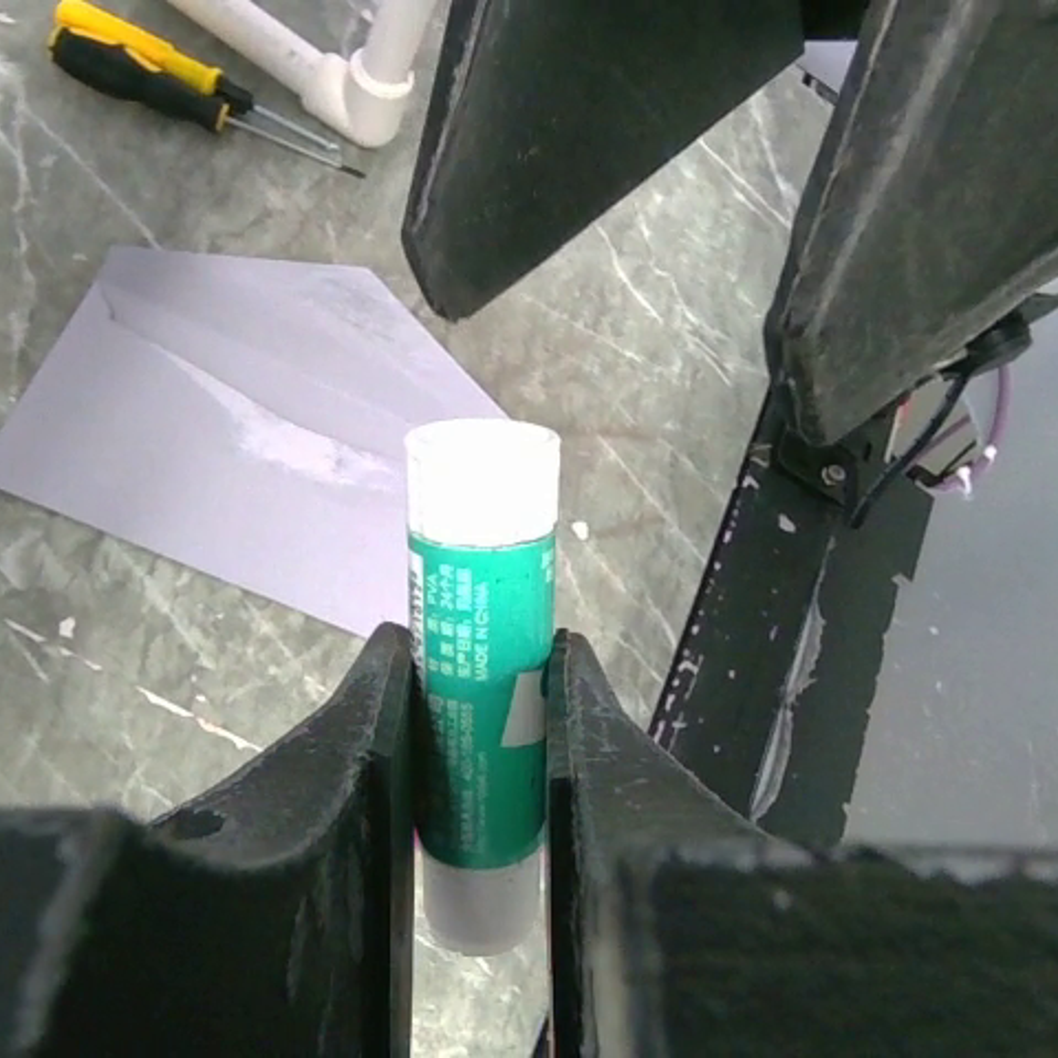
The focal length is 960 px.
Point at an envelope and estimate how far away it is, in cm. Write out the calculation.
Position in the image: (236, 384)
Edges: (189, 564), (312, 264)
Apparent size = √((312 - 189)² + (564 - 264)²) = 324 px
Actual size ≈ 15.6 cm
Distance from the camera = focal length · actual size / apparent size = 960 · 15.6 / 324 = 46.2 cm
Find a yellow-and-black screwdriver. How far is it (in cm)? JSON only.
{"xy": [106, 54], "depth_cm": 46.1}
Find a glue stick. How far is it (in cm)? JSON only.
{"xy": [481, 461], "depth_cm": 11.2}
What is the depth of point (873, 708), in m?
0.526
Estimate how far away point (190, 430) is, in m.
0.432
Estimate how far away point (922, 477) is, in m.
0.600
